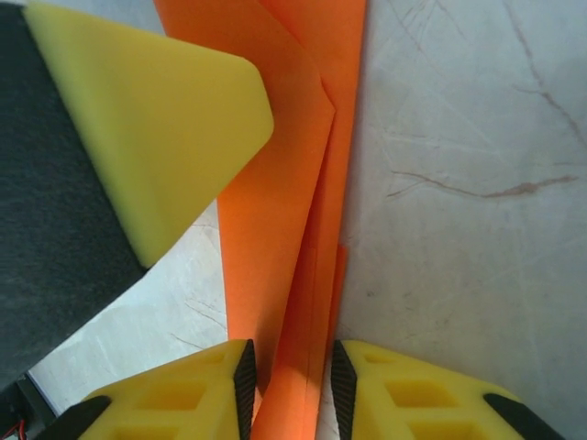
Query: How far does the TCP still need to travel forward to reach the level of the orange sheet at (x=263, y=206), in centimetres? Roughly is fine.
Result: 2
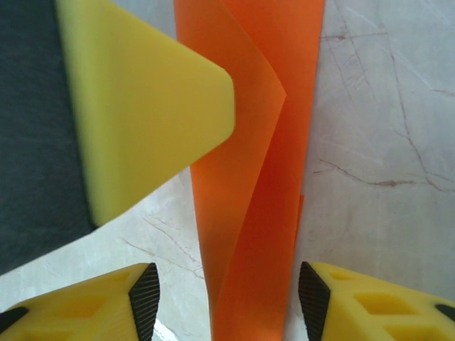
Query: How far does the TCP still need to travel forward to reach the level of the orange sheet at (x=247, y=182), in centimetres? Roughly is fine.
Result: 3
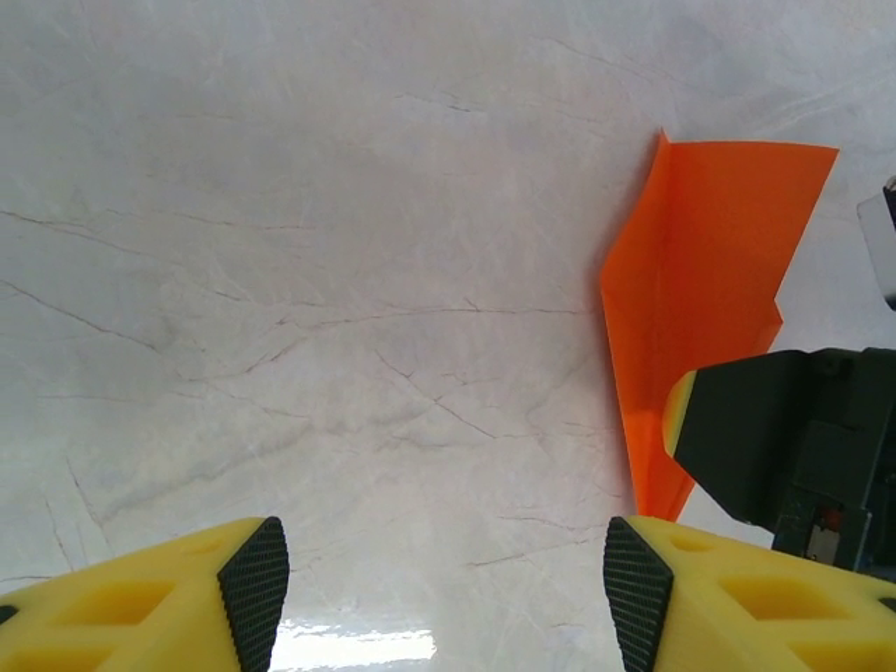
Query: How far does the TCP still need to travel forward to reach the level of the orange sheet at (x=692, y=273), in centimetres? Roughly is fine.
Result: 17
